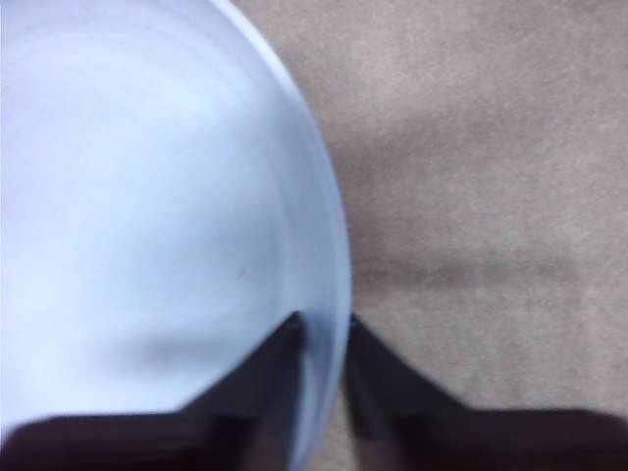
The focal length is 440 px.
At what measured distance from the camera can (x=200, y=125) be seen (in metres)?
0.144

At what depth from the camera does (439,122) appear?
0.908 ft

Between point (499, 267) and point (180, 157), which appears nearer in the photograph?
point (180, 157)

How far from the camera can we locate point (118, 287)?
159 millimetres

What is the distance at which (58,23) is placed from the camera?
0.137 metres

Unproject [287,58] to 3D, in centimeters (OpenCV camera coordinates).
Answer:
(-2.6, -13.7, 34.5)

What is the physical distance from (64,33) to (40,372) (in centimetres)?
11.8

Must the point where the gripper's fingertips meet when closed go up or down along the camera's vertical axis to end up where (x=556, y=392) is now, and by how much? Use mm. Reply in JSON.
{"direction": "down", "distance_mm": 60}

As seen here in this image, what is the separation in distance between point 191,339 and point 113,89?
0.285 ft

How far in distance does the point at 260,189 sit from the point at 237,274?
0.030m

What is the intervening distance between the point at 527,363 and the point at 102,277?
0.740 feet

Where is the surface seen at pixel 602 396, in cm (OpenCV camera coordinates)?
(14.8, 8.5, 23.5)

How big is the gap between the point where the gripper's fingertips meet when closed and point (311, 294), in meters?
0.010

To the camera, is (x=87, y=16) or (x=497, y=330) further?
(x=497, y=330)

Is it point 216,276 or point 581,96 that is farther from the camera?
point 581,96

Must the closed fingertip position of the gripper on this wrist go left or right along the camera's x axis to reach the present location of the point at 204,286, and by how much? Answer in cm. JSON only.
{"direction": "left", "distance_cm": 4.0}

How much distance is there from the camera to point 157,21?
13.1cm

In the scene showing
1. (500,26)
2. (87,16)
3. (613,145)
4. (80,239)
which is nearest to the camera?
(87,16)

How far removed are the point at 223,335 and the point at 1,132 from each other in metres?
0.103

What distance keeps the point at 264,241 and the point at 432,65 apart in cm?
19.0

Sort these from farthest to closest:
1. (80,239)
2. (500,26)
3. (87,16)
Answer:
(500,26) → (80,239) → (87,16)

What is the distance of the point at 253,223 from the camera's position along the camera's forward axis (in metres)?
0.147

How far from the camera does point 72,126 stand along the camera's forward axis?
15.0cm

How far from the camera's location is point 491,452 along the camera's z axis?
5.2 centimetres

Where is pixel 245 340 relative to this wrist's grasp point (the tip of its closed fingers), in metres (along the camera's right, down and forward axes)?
(-0.026, 0.009, 0.019)

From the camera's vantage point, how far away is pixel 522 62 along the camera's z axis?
246 mm

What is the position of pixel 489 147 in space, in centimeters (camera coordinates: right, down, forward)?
(9.7, -5.2, 26.0)
